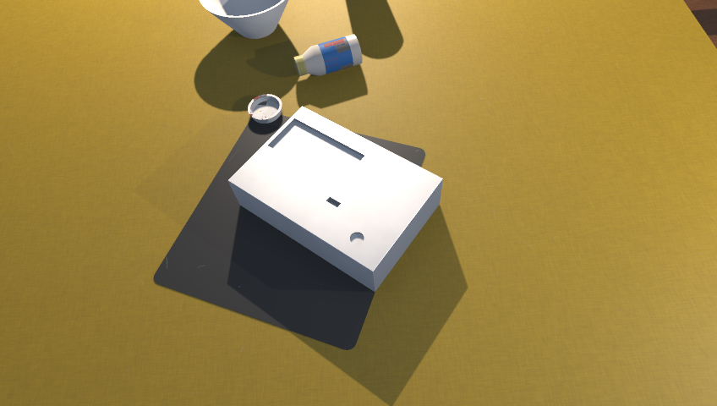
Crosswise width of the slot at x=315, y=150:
5.5 cm
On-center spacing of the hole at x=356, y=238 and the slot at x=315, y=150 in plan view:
13.8 cm
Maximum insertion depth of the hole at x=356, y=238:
0.3 cm
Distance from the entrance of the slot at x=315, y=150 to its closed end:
0.5 cm
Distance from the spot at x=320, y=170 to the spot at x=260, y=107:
19.5 cm
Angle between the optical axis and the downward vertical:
33°
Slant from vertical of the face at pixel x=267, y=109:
90°
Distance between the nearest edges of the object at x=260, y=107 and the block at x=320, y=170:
5.5 cm
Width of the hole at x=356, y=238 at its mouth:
1.6 cm
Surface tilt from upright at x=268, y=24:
31°
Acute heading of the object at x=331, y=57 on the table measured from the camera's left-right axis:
19°
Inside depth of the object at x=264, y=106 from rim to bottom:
0.9 cm
